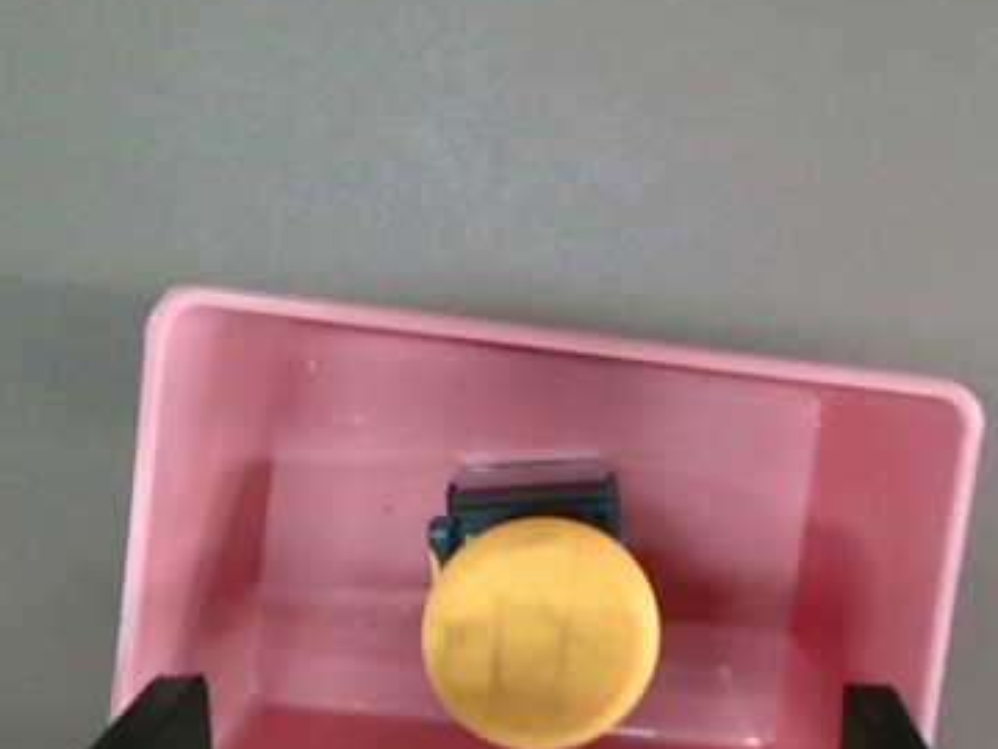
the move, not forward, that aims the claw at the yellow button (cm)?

Move 0.0 cm right and 0.8 cm up to align with the yellow button.

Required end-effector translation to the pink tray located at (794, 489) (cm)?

5.7 cm right, 0.8 cm up and 9.5 cm forward to get there.

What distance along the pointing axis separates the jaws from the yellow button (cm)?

I'd say 1.0 cm.

